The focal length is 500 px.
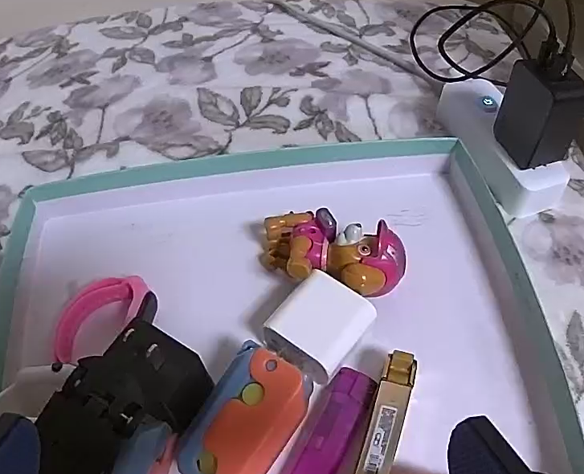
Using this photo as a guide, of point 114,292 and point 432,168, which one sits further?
point 432,168

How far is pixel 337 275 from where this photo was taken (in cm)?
25.5

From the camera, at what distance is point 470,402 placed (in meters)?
0.236

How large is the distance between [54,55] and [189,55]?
15.6cm

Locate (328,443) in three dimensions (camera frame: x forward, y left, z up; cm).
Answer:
(21.5, -1.8, -9.5)

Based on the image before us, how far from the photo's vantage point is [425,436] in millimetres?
226

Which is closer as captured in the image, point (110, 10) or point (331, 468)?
point (331, 468)

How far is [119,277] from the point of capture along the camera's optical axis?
0.852ft

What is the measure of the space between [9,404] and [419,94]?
1.214 feet

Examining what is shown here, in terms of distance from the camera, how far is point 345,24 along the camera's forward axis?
0.466 meters

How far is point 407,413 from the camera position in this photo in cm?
23.4

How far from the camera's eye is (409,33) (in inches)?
18.10

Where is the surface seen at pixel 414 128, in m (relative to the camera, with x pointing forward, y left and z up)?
(0.364, -0.094, 0.083)

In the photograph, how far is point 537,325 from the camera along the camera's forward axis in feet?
0.784

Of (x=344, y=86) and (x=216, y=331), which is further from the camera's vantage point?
(x=344, y=86)

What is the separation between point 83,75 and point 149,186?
19.5 centimetres

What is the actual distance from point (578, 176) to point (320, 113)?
0.211m

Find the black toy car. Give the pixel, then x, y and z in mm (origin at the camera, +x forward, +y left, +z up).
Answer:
[111, 422], at (174, 70, -72)
